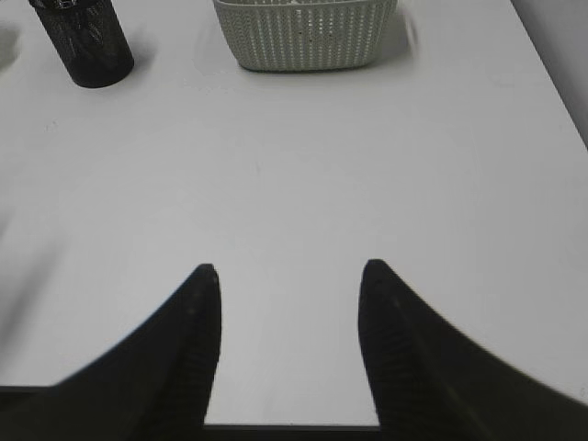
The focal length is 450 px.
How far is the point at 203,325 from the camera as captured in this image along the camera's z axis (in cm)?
9.8

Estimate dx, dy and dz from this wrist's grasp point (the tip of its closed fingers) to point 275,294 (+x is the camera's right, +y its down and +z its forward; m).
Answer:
(-0.015, 0.044, 0.225)

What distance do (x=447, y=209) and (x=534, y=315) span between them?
10.5 centimetres

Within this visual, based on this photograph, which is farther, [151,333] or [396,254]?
[396,254]

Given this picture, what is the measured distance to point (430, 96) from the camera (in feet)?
1.548

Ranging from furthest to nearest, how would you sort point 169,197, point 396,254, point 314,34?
point 314,34 > point 169,197 > point 396,254

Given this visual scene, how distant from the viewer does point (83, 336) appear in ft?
1.099

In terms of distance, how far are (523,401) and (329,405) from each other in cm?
25.6

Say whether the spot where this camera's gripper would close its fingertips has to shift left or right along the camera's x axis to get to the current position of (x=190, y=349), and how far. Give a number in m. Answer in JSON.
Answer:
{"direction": "left", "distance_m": 0.019}

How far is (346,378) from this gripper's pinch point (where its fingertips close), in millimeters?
210

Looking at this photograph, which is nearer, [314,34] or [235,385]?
[235,385]

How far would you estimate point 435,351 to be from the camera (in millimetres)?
78

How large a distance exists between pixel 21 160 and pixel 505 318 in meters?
0.457

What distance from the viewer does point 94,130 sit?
0.470 m

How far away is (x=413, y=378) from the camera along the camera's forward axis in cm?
7.8

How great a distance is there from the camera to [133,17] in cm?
59.7

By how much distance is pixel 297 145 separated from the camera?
1.448 feet

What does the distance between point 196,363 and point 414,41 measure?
1.687 ft

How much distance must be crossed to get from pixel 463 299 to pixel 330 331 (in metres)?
0.102

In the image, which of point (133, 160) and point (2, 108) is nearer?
point (133, 160)

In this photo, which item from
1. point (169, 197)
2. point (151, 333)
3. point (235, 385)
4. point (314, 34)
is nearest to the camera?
point (151, 333)

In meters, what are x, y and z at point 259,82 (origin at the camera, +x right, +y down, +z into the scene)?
(-0.041, -0.136, 0.503)

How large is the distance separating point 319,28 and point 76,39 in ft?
0.830

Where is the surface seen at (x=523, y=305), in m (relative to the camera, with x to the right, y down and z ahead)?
(0.165, 0.074, 0.330)

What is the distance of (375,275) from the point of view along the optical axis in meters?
0.108

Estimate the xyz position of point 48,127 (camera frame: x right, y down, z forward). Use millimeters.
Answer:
(-260, -80, 477)

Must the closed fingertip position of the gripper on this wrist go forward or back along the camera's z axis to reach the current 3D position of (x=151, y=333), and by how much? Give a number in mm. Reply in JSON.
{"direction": "back", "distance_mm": 38}
